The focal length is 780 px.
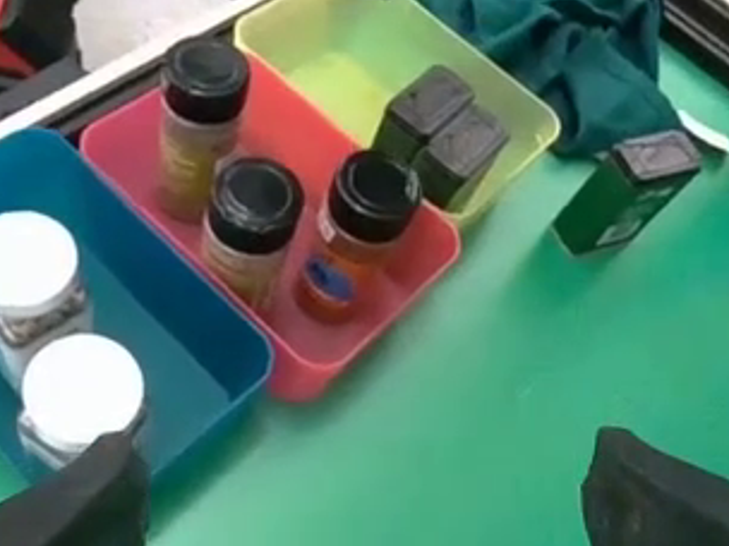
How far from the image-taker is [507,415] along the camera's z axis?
469 mm

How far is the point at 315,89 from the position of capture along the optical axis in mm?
563

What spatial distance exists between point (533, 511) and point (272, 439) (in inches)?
6.07

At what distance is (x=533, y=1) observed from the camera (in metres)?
0.619

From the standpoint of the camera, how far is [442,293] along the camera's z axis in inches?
19.85

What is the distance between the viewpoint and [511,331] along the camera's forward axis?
19.80 inches

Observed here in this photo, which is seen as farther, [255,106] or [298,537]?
[255,106]

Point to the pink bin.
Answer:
[396, 293]

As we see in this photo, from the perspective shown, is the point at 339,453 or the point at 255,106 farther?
the point at 255,106

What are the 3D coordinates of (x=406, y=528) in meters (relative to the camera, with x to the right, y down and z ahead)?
(0.022, 0.138, 0.414)

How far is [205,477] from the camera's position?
0.397 meters

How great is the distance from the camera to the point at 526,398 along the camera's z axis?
0.479m

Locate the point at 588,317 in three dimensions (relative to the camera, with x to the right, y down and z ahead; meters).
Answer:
(0.146, 0.030, 0.526)

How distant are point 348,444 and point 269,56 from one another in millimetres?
271

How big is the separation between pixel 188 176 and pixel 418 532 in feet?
0.779

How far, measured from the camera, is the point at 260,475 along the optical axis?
406 millimetres

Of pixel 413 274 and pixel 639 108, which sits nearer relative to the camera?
pixel 413 274

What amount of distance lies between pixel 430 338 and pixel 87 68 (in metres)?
1.450
